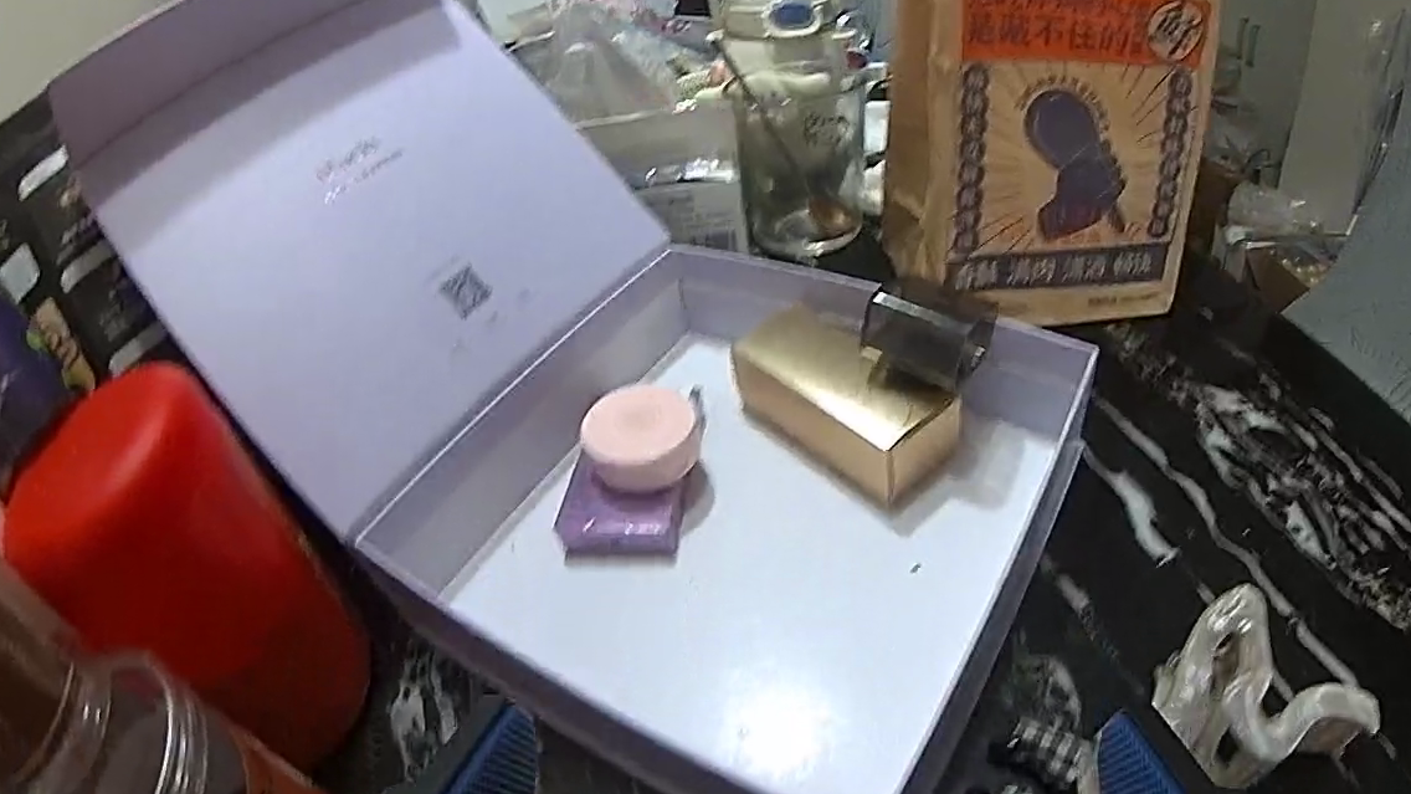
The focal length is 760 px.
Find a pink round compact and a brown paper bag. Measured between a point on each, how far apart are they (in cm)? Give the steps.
Pink round compact: at (644, 435), depth ≈ 30.7 cm
Brown paper bag: at (1058, 31), depth ≈ 28.4 cm
Gap in the image plane ≈ 25.7 cm
Depth gap = 30.7 - 28.4 = 2.3 cm
Straight-line distance = √(gap in the image plane² + depth gap²) = √(25.7² + 2.3²) = 25.8 cm
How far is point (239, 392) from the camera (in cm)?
23.2
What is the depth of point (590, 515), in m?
0.308
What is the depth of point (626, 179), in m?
0.412
